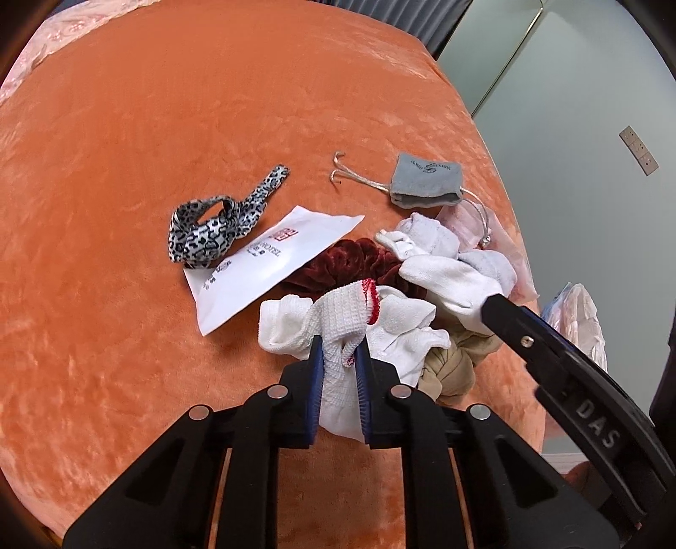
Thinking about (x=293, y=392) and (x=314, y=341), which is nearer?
(x=293, y=392)

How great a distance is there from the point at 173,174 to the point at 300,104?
17.3 cm

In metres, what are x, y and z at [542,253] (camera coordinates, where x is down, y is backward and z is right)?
(-0.100, -0.963, 0.969)

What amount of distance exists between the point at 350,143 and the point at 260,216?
14.4 centimetres

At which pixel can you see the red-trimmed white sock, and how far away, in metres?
(338, 312), 0.107 metres

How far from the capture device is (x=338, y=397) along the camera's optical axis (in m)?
0.117

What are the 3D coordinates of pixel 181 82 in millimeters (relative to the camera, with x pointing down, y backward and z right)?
(-248, -219, -204)

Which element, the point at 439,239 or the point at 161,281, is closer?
the point at 161,281

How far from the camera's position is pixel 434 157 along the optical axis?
0.984ft

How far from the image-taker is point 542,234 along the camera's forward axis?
0.973 metres

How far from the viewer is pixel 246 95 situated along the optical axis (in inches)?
9.42

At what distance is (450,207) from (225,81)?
1.019 feet

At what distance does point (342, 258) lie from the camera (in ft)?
0.463

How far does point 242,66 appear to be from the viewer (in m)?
0.266

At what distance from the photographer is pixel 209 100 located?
0.218m

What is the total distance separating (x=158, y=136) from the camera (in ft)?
0.588

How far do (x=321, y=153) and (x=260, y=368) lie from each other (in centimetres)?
19.8

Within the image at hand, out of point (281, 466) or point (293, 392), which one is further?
point (281, 466)
